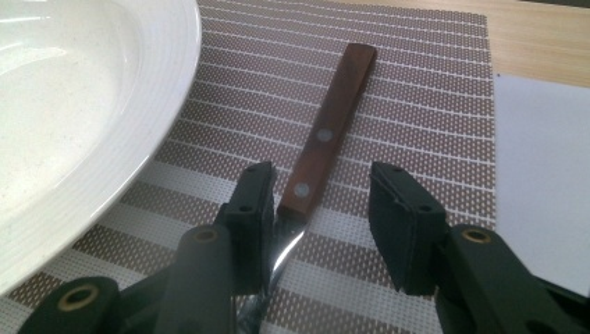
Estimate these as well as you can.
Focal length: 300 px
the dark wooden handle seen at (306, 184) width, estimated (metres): 0.012
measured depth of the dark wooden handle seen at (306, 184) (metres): 0.099
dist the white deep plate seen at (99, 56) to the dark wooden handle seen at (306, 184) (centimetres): 13.7
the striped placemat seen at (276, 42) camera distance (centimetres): 17.2
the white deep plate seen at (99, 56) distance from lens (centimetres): 15.7
